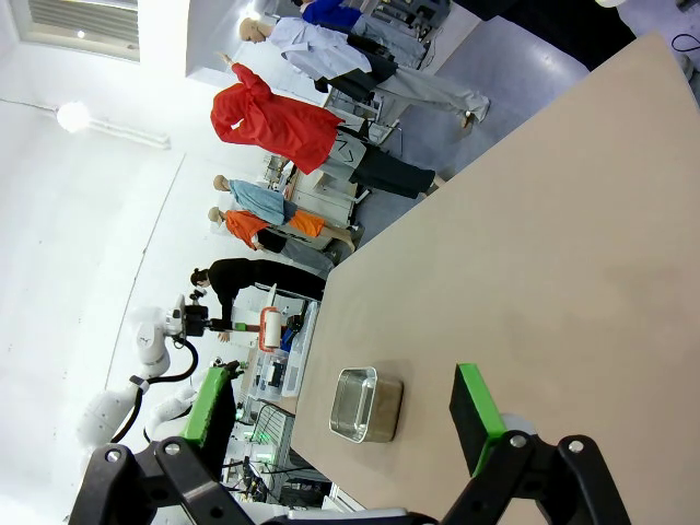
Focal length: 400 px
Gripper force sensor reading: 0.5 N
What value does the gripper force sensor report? 0.5 N
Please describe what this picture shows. The picture, which is turned sideways, shows a black and green gripper near a tan table holding a metal container, with a white robot arm, a person in black and several clothed mannequins in the background.
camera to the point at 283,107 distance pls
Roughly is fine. 7 ft
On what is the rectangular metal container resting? The metal container is resting on the tan tabletop.
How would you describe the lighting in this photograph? Bright indoor lighting
